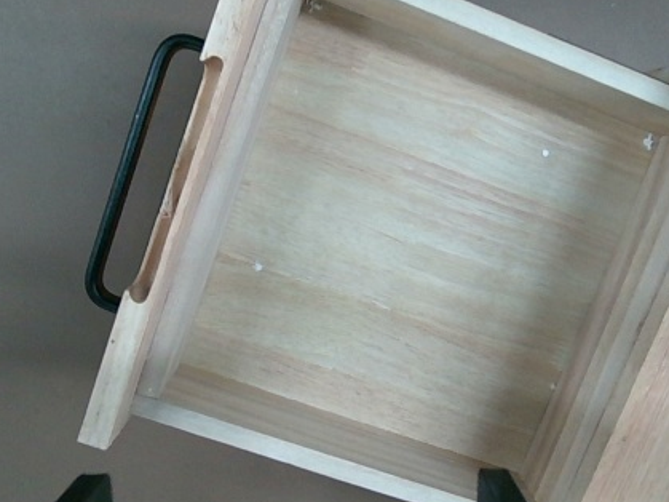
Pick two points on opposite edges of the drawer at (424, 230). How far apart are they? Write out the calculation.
Actual size ~ 29.2 cm
Edge pixels: (343, 480), (496, 14)
Apparent size = sqrt((496 - 343)**2 + (480 - 14)**2) = 490 px
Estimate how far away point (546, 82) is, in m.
0.401
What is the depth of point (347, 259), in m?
0.432
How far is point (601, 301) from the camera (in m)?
0.421
